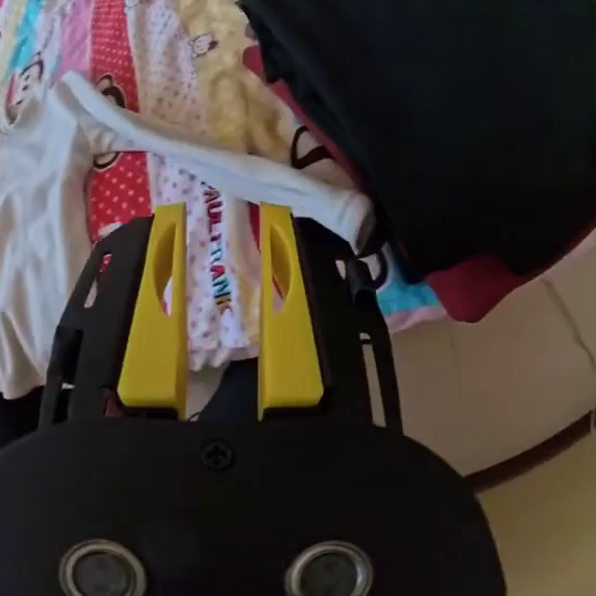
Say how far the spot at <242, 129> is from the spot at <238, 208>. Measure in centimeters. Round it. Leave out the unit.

11

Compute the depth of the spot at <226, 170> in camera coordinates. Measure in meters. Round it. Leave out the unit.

0.33

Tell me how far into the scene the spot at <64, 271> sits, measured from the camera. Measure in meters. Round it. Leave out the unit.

0.37

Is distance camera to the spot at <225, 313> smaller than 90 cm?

yes

